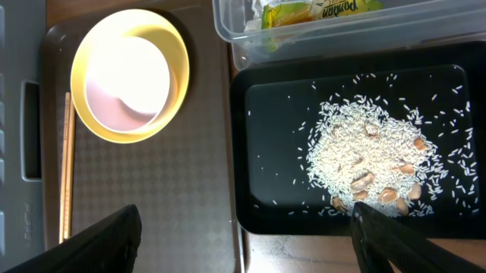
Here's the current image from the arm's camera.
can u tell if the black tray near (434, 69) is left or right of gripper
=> Should be right.
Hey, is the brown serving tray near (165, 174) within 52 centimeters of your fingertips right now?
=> Yes
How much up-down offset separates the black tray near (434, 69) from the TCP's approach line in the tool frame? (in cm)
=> About 2.6 centimeters up.
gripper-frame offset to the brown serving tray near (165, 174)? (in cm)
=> The gripper should go 10.4 centimeters left, 11.7 centimeters down and 21.3 centimeters forward.
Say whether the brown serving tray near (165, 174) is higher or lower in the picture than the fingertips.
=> In the picture, the brown serving tray near (165, 174) appears higher than the fingertips.
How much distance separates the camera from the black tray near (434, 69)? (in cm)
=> Roughly 26.9 centimeters.
